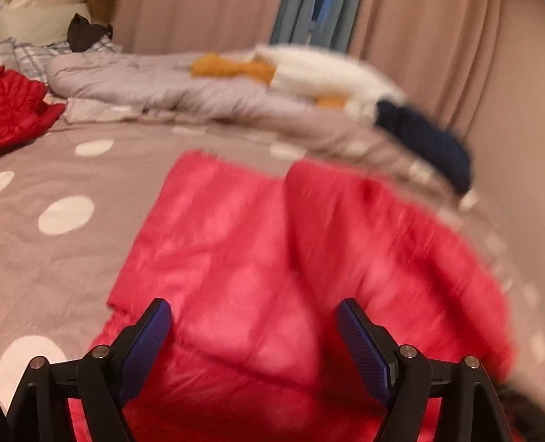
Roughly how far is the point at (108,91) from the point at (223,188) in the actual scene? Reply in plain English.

Roughly 22.5 in.

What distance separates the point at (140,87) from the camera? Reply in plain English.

19.1 in or so.

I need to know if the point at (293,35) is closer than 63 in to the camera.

yes

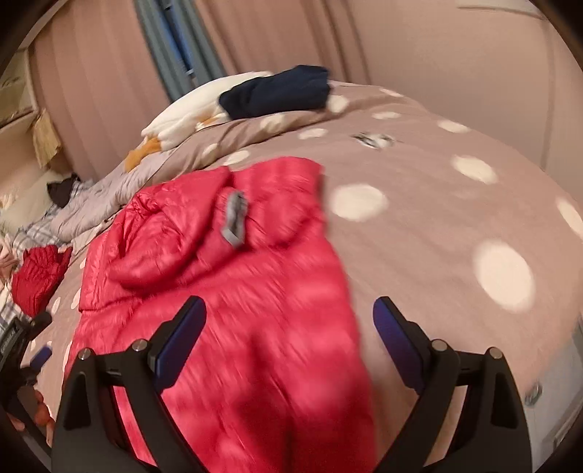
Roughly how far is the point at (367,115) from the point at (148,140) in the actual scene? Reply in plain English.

Roughly 29.6 in.

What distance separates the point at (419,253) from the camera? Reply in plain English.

6.9 in or so.

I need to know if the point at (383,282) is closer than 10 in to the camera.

yes

